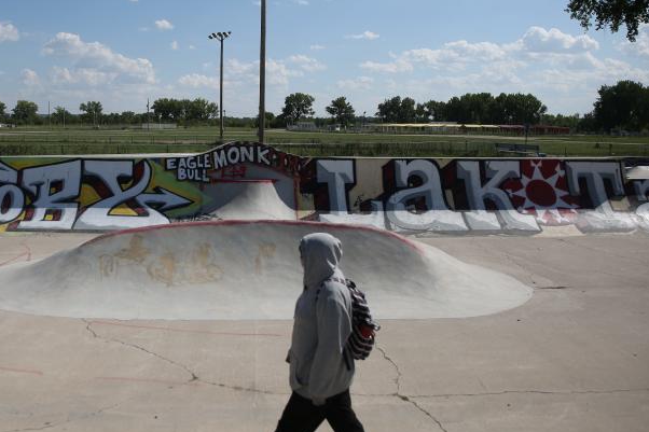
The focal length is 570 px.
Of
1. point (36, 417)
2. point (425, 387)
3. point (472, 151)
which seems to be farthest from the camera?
point (472, 151)

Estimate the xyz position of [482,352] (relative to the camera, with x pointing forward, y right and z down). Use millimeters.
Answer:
(7159, 1819, 1587)

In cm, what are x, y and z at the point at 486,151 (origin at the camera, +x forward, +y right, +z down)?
(3668, 989, -407)

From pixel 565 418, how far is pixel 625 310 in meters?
4.33

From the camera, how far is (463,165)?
17680 mm

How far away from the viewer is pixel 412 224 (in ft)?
53.9

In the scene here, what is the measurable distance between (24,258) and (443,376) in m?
8.94

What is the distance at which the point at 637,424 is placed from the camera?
5.54 metres

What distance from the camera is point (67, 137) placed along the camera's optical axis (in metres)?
61.0

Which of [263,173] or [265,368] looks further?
[263,173]

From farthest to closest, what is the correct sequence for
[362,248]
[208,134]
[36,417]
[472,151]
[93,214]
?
[208,134] → [472,151] → [93,214] → [362,248] → [36,417]

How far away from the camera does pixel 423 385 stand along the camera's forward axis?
6.13m

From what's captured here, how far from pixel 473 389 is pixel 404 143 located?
42.6 m

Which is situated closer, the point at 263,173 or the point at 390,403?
the point at 390,403

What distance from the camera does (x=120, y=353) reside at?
6563mm

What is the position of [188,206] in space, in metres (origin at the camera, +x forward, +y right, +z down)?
(16.29, -3.96, -0.28)

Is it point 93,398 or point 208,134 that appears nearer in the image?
point 93,398

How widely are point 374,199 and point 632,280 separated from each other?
7.45 meters

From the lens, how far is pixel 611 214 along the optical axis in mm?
17312

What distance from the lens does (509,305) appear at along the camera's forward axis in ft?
30.3

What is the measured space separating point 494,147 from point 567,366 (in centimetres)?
3408

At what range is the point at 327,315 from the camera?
3472 millimetres

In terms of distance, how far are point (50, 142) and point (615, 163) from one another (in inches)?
1525
